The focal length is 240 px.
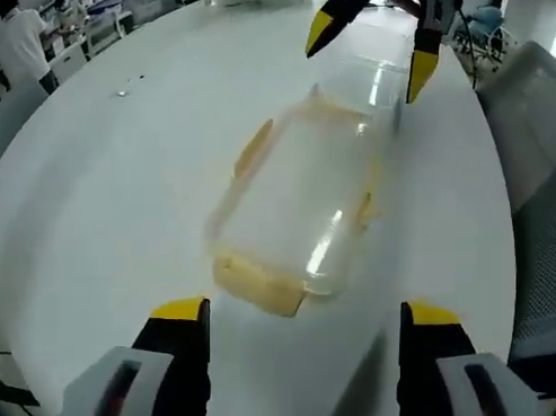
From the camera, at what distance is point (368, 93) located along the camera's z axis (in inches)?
10.51

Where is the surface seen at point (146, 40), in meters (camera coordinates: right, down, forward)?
(-0.445, -0.511, 0.532)

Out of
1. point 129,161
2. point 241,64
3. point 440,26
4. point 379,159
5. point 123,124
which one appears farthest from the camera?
point 241,64

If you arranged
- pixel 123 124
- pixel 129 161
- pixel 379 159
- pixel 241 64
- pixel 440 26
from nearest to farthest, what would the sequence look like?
pixel 440 26 < pixel 379 159 < pixel 129 161 < pixel 123 124 < pixel 241 64

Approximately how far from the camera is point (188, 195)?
0.202m

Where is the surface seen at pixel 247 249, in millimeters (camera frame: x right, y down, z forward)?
(-23, 30, 172)

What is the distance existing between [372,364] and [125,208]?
0.804 feet

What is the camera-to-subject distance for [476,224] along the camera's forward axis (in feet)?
0.533

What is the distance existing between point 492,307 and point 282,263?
0.590 feet

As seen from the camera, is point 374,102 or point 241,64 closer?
point 374,102

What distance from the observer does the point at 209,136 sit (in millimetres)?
240

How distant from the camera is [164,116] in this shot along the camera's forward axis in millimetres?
270

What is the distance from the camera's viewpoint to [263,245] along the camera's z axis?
0.568 feet

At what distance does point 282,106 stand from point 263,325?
22.4 cm

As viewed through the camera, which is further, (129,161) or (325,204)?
(129,161)

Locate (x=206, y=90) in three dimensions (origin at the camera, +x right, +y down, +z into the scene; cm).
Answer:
(-10.3, -15.8, 29.2)

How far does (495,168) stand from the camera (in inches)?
7.61

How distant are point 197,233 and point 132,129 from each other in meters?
0.201

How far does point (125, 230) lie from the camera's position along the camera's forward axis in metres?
0.189

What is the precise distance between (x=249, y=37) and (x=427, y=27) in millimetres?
392

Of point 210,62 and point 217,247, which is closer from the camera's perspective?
point 217,247

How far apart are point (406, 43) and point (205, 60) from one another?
434mm

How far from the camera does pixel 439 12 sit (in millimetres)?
110
